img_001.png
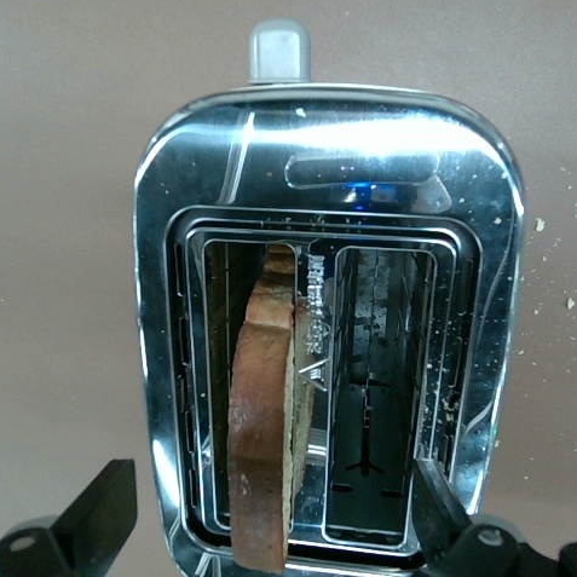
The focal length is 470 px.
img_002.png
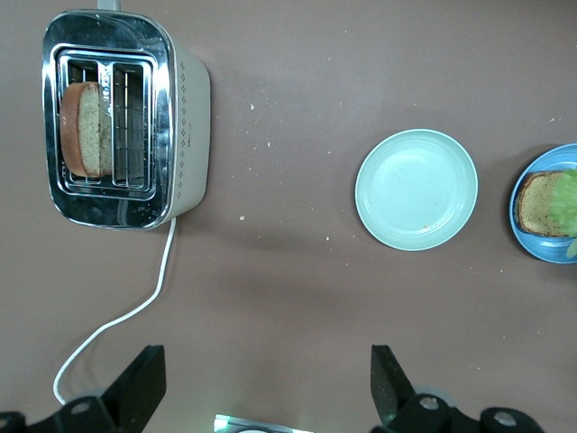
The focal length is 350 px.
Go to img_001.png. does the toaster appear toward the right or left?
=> Right
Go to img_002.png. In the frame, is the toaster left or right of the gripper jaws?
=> Left
